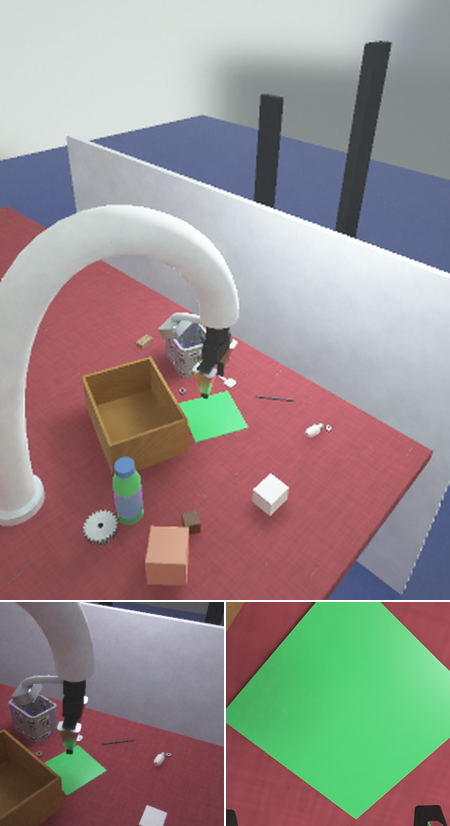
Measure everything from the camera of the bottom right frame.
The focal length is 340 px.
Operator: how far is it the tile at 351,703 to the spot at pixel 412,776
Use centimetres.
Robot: 6.3 cm
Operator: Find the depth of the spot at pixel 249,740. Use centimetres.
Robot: 20.8 cm
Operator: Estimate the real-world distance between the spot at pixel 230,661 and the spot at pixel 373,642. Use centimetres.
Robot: 7.8 cm
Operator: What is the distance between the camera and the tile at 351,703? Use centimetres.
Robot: 19.4 cm
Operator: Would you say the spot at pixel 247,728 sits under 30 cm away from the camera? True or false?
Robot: true
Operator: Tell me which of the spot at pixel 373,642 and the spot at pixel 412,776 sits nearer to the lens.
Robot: the spot at pixel 373,642
